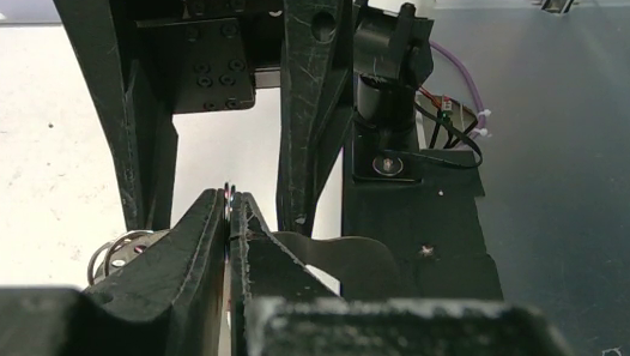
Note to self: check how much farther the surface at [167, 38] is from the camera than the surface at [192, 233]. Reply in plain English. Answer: The gap is 8.6 centimeters.
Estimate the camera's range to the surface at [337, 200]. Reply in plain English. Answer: Around 53.4 centimeters.
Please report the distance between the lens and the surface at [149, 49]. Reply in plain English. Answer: Close to 18.9 centimeters.
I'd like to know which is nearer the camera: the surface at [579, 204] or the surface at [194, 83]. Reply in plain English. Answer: It's the surface at [194, 83].
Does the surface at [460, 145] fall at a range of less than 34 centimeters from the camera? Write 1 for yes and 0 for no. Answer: 0
